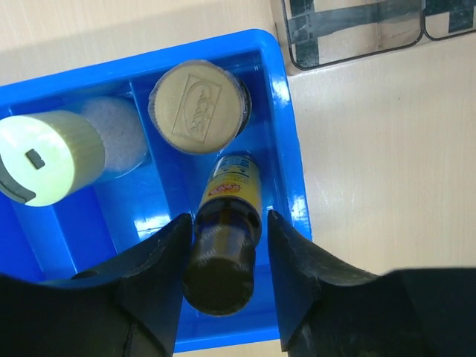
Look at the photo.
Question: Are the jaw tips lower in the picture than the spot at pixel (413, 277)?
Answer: no

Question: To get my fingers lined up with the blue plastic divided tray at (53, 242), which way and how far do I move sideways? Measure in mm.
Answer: left: 172 millimetres

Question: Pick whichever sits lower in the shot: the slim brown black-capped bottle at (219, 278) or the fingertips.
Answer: the slim brown black-capped bottle at (219, 278)

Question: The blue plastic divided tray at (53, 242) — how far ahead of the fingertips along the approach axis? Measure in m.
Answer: ~0.054 metres

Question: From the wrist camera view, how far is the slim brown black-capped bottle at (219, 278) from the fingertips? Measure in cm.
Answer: ~4.5 centimetres

